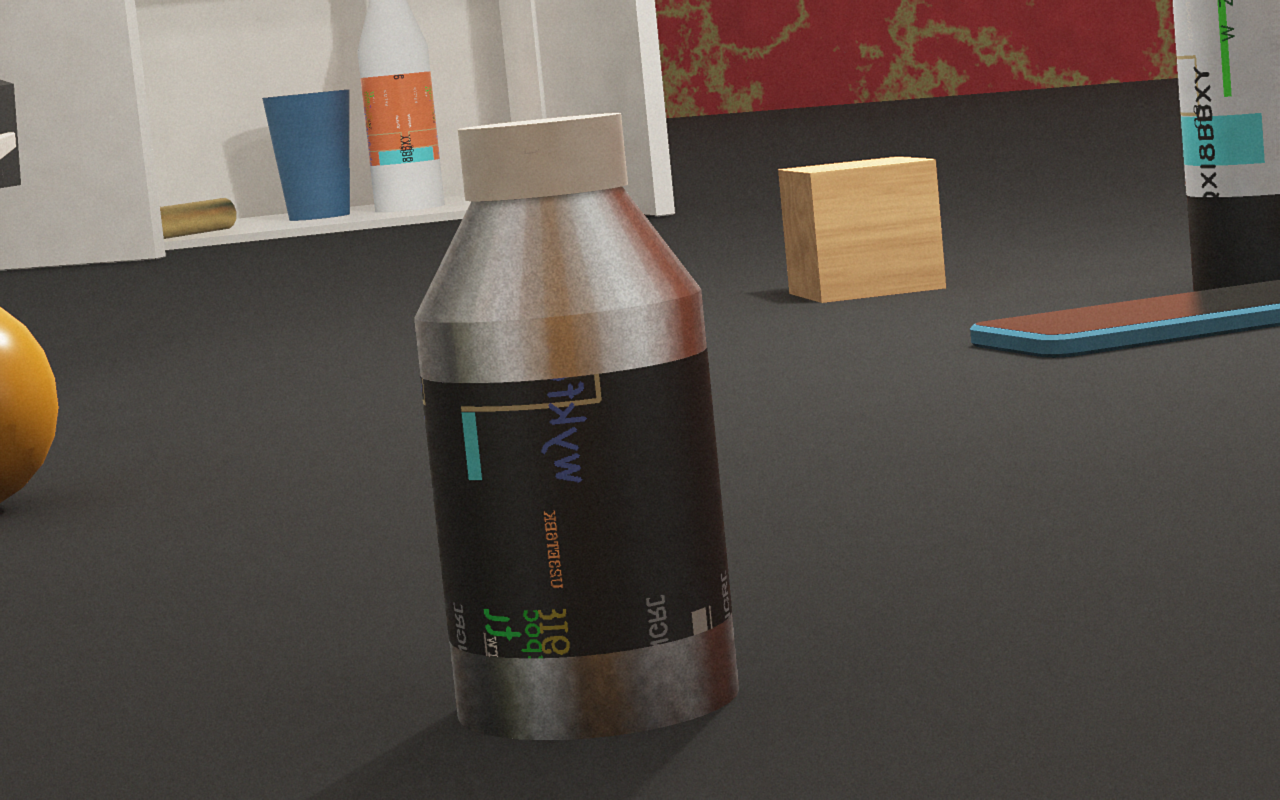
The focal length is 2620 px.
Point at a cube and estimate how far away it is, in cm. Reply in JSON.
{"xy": [862, 229], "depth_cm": 118.5}
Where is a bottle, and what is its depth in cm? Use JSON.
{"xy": [572, 448], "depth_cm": 45.9}
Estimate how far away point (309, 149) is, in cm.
221.6
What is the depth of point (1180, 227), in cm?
139.5
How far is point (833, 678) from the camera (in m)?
0.492
